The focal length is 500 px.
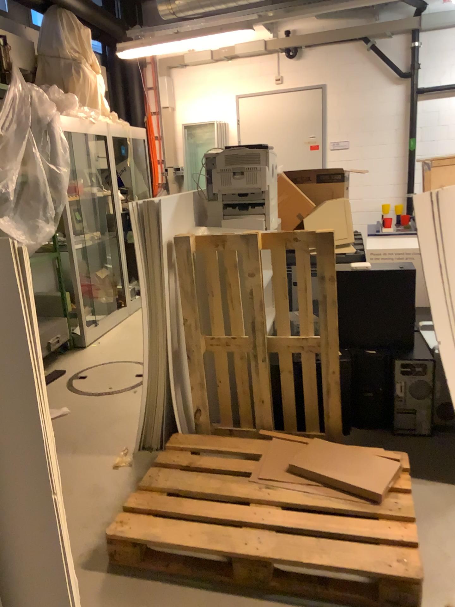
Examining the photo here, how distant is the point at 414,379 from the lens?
274cm

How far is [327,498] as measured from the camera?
212 cm

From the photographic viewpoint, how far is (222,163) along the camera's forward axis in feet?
9.66

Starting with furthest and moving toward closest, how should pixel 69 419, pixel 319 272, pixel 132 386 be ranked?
pixel 132 386
pixel 69 419
pixel 319 272

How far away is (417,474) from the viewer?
97.4 inches

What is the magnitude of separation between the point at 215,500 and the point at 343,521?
21.2 inches

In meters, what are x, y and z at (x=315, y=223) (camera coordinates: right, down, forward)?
(0.68, -0.56, 3.83)

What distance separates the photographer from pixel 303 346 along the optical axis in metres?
2.61

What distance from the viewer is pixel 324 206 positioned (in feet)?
12.7

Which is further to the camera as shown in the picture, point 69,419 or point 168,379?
point 69,419

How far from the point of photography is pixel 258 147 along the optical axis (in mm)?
3029

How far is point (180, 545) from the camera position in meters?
1.92

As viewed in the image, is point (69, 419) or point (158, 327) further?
point (69, 419)

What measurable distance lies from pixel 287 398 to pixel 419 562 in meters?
1.03

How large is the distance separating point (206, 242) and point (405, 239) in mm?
1999

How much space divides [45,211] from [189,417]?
7.30 ft

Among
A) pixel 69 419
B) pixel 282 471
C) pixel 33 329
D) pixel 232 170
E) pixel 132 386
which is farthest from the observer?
pixel 132 386

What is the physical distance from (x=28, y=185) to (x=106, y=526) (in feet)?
8.61

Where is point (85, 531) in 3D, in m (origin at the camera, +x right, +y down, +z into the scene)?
(-0.63, 1.04, 2.23)

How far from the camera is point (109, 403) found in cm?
342

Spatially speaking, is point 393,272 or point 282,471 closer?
point 282,471

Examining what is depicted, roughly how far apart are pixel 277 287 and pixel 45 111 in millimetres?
2600

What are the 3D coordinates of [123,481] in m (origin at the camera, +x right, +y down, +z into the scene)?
(-0.52, 0.93, 2.54)
